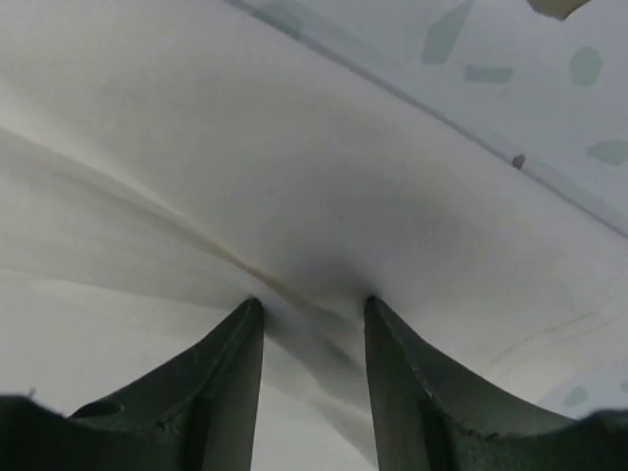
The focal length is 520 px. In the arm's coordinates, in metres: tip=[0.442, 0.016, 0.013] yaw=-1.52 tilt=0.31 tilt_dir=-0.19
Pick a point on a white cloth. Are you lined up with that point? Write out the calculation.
White cloth: pixel (118, 158)
Where the gripper would land: (312, 307)
Error right in the picture ≈ -0.045 m
Error up in the picture ≈ 0.046 m
Picture right, in the arm's axes = (cos(yaw), sin(yaw)) = (cos(-1.52), sin(-1.52)) = (0.051, -0.999)
Picture up, in the arm's axes = (-sin(yaw), cos(yaw)) = (0.999, 0.051)
Move = error right * picture right + error up * picture up = -0.045 * (0.051, -0.999) + 0.046 * (0.999, 0.051) = (0.044, 0.047) m
Goal = tip + move = (0.442, 0.016) + (0.044, 0.047) = (0.486, 0.063) m
Length of the move = sqrt(0.044^2 + 0.047^2) = 0.064 m
Lined up (within 0.02 m)? 0.064 >= 0.02, so no
